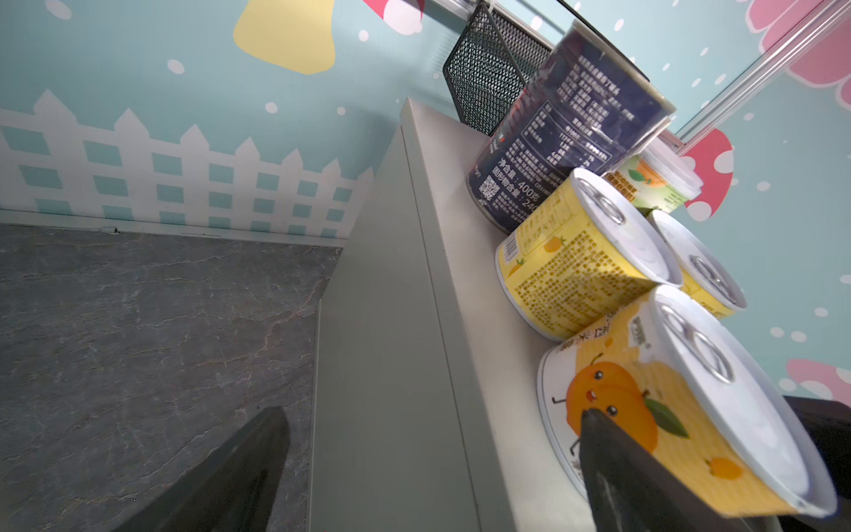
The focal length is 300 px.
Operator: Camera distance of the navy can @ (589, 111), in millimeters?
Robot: 156 mm
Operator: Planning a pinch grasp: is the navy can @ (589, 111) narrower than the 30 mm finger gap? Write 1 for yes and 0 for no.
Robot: 0
